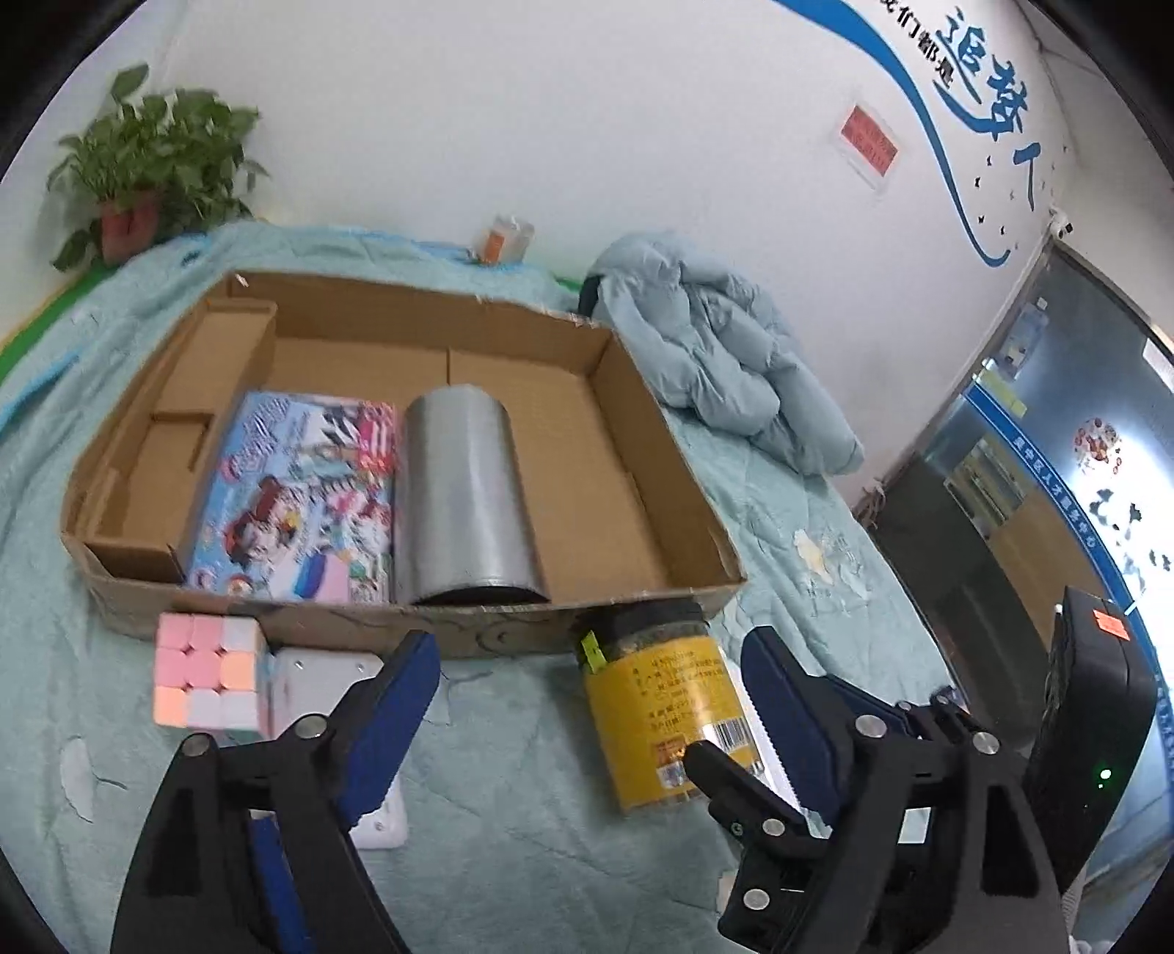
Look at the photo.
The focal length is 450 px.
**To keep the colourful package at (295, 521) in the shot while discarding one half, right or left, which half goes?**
Right.

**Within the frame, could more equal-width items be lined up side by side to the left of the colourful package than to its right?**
No.

